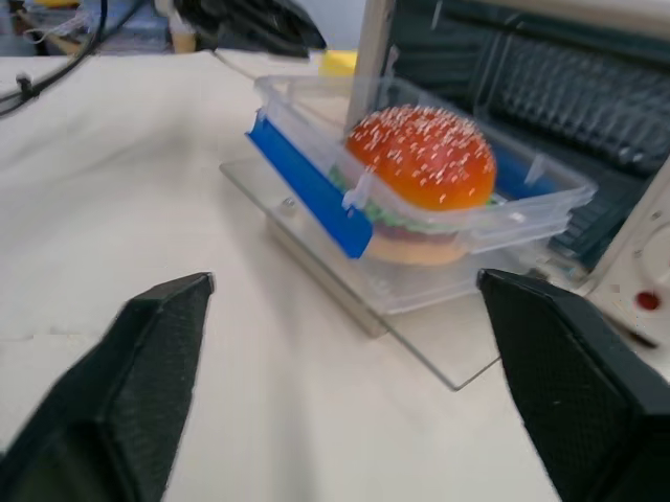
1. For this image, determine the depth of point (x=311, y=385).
21.5 centimetres.
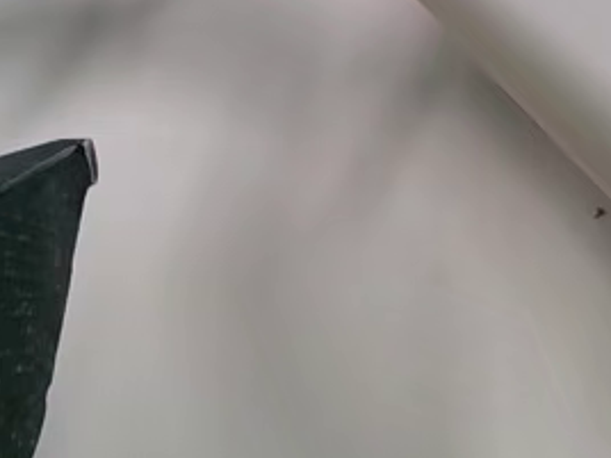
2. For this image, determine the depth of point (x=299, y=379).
22.0 centimetres.
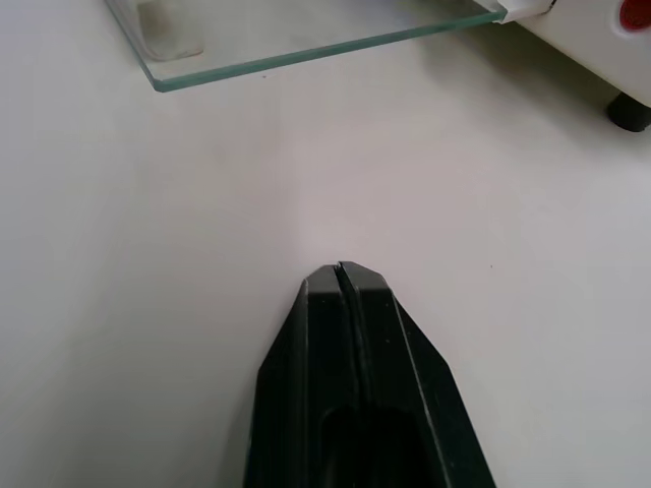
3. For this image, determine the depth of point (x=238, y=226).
10.5 centimetres.
